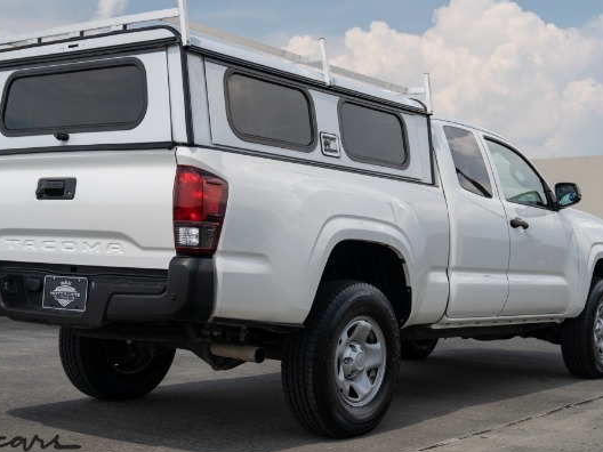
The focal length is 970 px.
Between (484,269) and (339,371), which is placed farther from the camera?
(484,269)

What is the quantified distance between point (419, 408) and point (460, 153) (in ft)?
6.48

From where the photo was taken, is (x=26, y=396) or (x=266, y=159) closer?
(x=266, y=159)

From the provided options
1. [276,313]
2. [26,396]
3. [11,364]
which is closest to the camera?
[276,313]

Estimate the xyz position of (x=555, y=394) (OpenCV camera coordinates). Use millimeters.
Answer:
(2061, 1366, 7898)

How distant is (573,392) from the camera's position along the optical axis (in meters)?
8.04

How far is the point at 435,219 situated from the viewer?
22.2 ft

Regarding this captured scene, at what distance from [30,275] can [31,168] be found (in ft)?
2.11

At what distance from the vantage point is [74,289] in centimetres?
542

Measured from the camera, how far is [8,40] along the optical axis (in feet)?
20.4

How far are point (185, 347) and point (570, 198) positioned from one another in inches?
167

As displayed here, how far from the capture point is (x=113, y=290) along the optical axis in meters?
5.21

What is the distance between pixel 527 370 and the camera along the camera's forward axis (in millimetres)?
9524

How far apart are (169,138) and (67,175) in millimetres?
753

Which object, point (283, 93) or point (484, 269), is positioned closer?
point (283, 93)

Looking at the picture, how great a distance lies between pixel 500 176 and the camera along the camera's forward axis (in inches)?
312

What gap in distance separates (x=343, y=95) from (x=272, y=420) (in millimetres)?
2201

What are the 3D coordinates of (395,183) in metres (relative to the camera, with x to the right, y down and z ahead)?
(0.63, -0.29, 6.52)

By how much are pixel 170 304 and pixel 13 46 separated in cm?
228

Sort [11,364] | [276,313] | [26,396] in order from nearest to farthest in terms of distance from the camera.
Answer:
[276,313]
[26,396]
[11,364]

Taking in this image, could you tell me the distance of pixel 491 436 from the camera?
19.8 feet

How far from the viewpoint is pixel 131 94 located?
18.1 ft

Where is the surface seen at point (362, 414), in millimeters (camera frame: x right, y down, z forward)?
(371, 1149, 5920)
